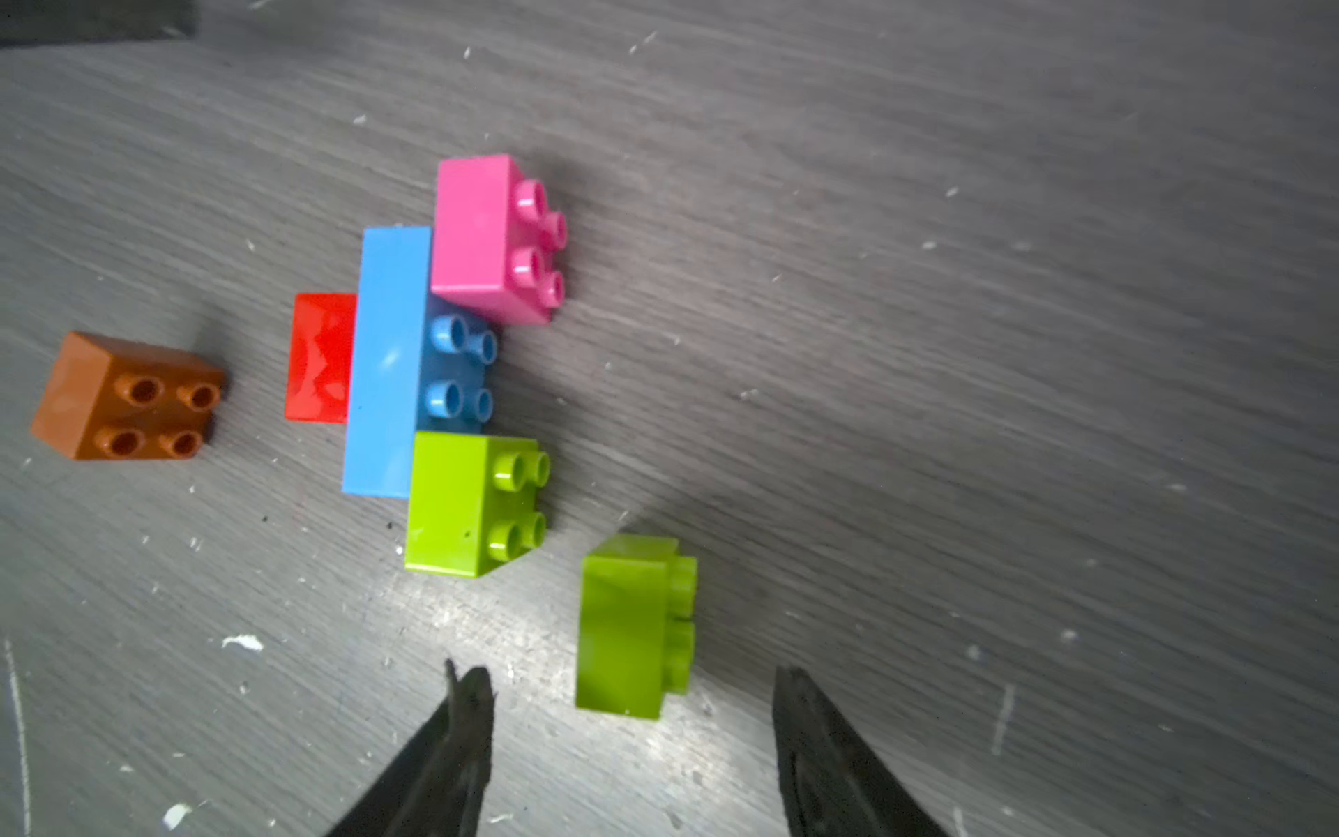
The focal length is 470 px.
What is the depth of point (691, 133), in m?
0.137
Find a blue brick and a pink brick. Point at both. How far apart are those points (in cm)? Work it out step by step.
Blue brick: at (425, 347), depth ≈ 11.3 cm
Pink brick: at (499, 234), depth ≈ 11.1 cm
Difference in the image plane ≈ 3.1 cm
Depth difference = 11.3 − 11.1 = 0.2 cm
Distance = √(difference in the image plane² + depth difference²) = √(3.1² + 0.2²) = 3.1 cm
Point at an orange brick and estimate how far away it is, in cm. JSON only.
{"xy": [132, 396], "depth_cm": 13.9}
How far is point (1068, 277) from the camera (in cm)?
11.5
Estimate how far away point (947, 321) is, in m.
0.120
